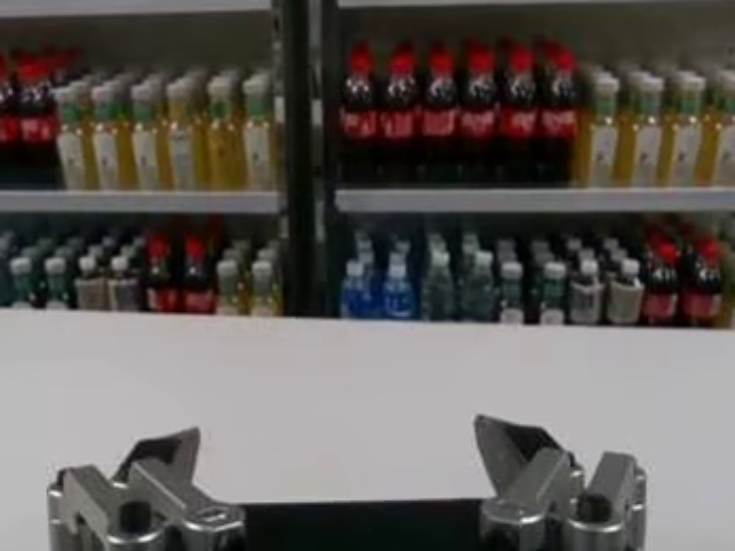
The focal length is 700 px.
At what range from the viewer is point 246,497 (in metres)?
0.409

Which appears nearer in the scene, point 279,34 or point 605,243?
point 279,34

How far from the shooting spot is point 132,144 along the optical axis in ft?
4.304

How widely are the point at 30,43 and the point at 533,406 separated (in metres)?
1.489

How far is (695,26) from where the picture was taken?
152.2 centimetres

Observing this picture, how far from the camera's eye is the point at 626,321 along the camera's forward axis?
53.17 inches

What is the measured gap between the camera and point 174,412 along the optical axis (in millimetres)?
486

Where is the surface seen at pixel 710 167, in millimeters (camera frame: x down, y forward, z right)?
(-190, 1281, 607)

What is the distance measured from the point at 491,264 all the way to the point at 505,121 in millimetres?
286

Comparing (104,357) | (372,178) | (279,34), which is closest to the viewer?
(104,357)

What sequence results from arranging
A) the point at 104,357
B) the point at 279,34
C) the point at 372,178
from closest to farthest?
the point at 104,357, the point at 279,34, the point at 372,178

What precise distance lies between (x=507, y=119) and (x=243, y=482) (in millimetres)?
992

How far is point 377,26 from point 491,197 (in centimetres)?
48.2

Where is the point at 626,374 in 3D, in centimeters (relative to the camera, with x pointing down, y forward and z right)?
(7.6, 54.4, 19.6)

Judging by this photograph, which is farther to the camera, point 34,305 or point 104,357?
point 34,305

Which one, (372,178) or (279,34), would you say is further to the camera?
(372,178)

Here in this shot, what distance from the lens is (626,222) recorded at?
4.926ft

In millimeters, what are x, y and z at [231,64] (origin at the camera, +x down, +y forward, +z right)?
(-467, 1546, -304)

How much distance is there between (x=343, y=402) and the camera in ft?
1.653

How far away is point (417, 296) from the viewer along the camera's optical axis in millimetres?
1388

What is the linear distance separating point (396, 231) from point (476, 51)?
42.0 centimetres

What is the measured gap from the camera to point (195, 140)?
1303 mm

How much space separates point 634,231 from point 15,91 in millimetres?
1256
